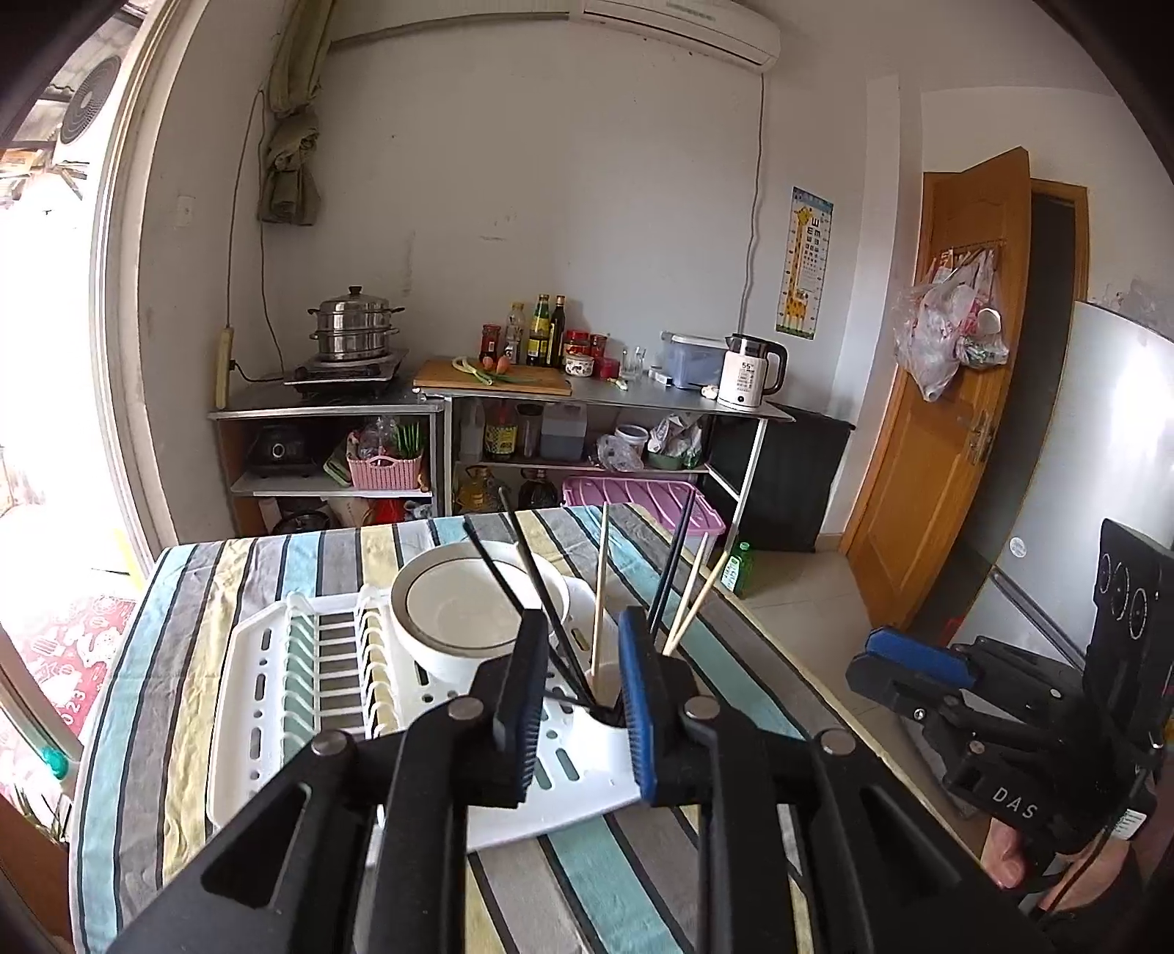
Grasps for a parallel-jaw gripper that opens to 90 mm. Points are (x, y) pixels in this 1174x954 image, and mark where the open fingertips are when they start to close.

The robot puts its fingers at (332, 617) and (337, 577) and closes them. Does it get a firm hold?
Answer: No

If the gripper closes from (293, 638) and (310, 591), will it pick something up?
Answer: Yes

